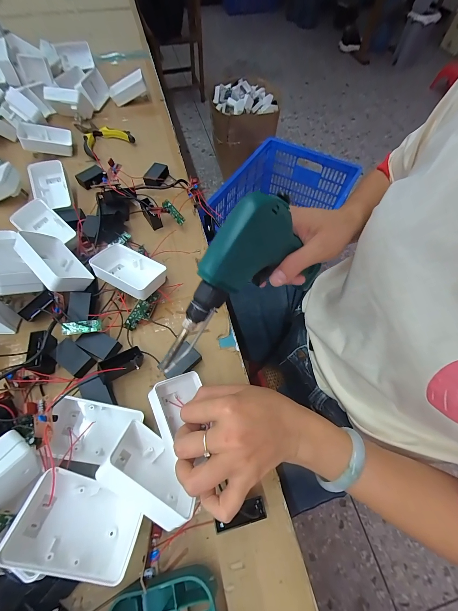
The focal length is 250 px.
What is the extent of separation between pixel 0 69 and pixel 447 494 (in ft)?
3.510

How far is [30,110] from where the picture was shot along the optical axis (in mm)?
493

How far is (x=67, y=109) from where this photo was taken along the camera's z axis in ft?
1.907

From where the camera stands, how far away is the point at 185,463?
206 mm

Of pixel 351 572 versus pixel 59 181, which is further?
pixel 351 572

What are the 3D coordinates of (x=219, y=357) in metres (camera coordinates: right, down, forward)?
(-0.012, 0.069, 0.326)

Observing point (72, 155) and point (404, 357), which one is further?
point (72, 155)

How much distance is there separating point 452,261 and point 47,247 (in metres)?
0.446

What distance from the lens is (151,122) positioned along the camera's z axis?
0.594 meters

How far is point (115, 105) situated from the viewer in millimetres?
616

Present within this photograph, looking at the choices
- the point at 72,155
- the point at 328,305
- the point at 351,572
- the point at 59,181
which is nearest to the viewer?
the point at 328,305

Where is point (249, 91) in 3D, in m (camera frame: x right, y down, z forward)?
(0.115, -1.194, 1.446)

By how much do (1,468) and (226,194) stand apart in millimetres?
1101

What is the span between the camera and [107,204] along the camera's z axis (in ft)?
1.450

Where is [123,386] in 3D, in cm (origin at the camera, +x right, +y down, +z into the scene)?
(-13.0, 10.1, 30.2)

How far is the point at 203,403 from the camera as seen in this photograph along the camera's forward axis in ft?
0.735

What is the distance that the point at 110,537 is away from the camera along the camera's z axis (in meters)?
0.204

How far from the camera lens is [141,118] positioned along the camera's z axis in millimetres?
601

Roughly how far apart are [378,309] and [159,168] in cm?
46.0

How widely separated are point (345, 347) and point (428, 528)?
0.560 feet

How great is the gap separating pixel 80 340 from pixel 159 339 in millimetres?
98

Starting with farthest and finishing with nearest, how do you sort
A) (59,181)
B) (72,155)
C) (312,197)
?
1. (312,197)
2. (72,155)
3. (59,181)

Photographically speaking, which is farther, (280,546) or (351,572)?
(351,572)
